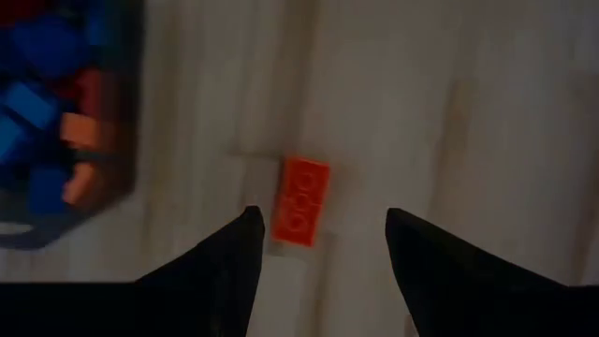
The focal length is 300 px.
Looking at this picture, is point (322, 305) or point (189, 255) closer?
point (189, 255)

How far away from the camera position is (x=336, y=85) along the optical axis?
237 millimetres

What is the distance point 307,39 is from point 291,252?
0.557 feet

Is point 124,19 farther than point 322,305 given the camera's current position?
No

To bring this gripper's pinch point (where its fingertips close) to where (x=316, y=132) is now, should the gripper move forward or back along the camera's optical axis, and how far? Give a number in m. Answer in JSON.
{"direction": "forward", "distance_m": 0.131}

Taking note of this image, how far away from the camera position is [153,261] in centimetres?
25.2

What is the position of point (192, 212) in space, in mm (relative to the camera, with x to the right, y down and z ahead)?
(-89, 34, 248)

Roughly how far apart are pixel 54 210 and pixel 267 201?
0.148 m

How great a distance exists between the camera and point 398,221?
0.320ft

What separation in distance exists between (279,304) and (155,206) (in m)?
0.131

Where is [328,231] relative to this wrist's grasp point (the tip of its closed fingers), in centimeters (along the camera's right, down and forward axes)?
(1.2, 3.0, 13.9)

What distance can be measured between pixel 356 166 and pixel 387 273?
0.094 m

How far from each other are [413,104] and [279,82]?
107 mm

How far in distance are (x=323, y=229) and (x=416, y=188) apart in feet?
0.269

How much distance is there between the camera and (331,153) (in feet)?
0.794

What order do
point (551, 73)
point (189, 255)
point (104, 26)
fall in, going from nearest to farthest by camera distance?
1. point (189, 255)
2. point (104, 26)
3. point (551, 73)

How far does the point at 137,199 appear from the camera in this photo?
0.811ft

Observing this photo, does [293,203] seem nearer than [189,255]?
No

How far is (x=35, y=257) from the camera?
0.253 metres

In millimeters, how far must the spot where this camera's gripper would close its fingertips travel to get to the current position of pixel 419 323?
42

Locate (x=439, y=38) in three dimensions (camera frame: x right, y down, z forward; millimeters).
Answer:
(107, -103, 234)

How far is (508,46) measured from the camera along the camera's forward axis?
0.767ft

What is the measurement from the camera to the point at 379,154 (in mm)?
242

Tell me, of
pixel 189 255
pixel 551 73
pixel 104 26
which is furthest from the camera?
pixel 551 73

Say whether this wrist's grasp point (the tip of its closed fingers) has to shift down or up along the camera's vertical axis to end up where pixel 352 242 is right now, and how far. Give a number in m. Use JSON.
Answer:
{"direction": "down", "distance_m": 0.040}

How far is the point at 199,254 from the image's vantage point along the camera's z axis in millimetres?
69

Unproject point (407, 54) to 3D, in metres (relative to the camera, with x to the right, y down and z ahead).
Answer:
(0.082, -0.091, 0.235)
